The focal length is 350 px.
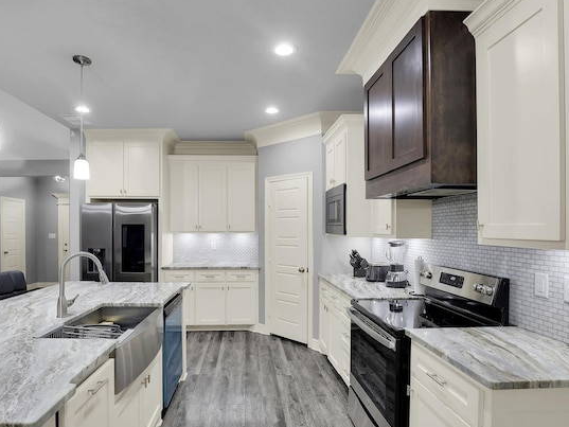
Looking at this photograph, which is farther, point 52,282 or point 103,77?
point 52,282

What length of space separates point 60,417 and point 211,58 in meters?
2.32

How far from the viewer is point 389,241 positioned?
130 inches

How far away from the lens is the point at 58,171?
19.6 feet

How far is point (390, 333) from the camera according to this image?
184 centimetres

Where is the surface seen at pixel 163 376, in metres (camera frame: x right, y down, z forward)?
(-0.89, 1.20, 2.48)

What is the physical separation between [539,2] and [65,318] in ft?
8.55

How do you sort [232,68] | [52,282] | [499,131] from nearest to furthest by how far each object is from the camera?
[499,131] → [232,68] → [52,282]

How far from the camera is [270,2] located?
192cm

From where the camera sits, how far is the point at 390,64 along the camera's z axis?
2104 millimetres

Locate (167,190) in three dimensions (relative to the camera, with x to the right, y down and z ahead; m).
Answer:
(-1.59, -0.32, 4.64)

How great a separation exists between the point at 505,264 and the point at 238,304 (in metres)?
3.33

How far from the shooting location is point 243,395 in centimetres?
284

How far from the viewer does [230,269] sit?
454cm

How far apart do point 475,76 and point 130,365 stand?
221cm

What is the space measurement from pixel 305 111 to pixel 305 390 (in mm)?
2766

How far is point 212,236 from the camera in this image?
16.5ft

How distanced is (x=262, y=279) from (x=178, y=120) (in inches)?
87.9

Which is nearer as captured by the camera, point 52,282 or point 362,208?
point 362,208

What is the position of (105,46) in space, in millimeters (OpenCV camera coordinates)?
(-1221, -1138, 2308)

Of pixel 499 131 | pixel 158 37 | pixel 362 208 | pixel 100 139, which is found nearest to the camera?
pixel 499 131

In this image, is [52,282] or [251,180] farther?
[52,282]

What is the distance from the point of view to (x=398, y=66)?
2.00 metres
